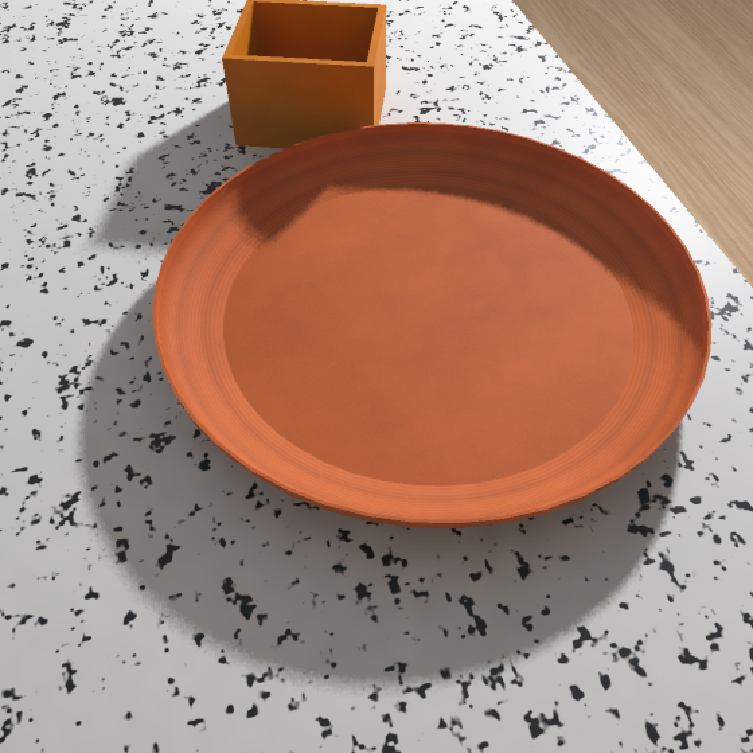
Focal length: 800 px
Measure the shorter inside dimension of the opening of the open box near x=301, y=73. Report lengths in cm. 5
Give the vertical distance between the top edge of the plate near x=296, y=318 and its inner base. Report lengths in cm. 2
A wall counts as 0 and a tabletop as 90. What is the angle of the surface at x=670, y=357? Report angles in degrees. 63
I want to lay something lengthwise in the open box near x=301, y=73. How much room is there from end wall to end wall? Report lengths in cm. 7
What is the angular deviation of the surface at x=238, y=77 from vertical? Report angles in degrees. 0
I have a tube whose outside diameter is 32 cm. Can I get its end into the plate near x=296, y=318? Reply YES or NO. NO
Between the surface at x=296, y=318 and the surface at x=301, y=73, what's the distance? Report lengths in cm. 13
